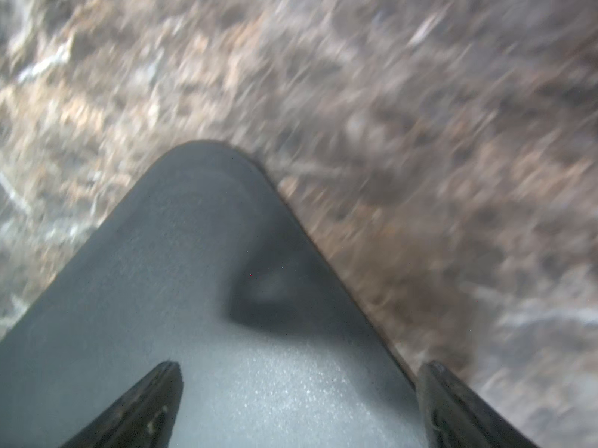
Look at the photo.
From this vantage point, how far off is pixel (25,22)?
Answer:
About 4.9in
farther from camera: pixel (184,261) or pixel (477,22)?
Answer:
Pixel (184,261)
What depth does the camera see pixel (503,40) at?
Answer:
About 3.3in
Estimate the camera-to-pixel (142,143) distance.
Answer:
About 4.6in
